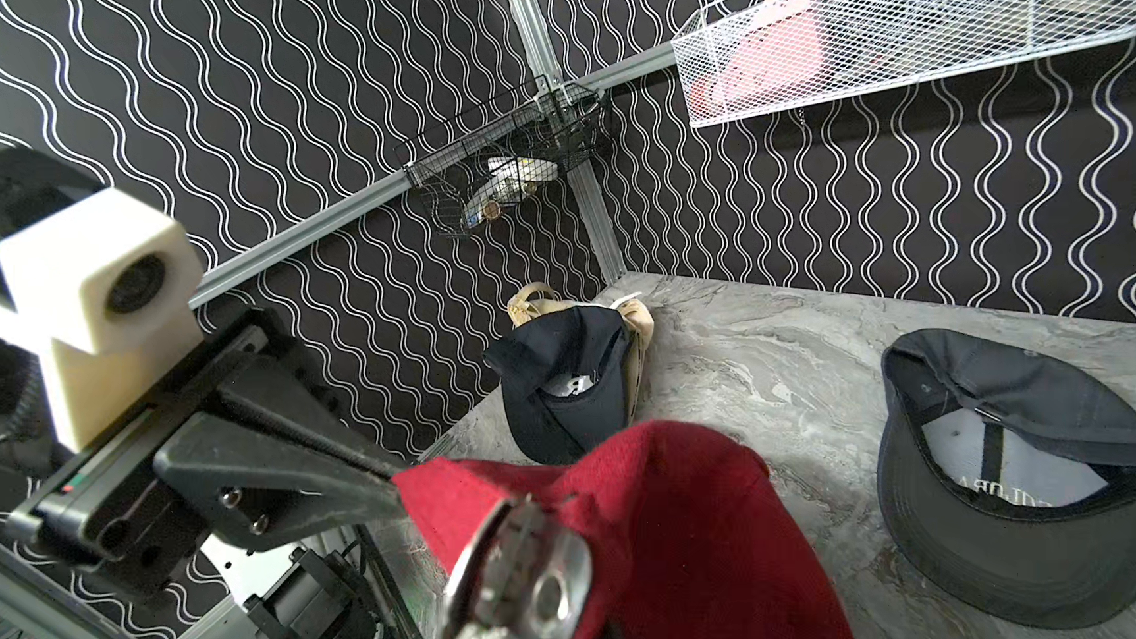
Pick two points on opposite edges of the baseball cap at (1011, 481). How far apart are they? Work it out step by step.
Real size ≈ 23.2 cm
Edges: (971, 605), (1053, 358)
Apparent size = √((1053 - 971)² + (605 - 358)²) = 260 px
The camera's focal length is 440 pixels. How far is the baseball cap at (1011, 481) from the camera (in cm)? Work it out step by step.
Distance from the camera = focal length × real size / apparent size = 440 × 23.2 / 260 = 39.3 cm
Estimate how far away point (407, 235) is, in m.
0.783
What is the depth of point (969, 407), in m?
0.443
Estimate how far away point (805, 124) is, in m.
0.622
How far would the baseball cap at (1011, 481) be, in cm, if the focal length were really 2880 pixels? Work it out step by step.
Distance from the camera = focal length × real size / apparent size = 2880 × 23.2 / 260 = 257.0 cm
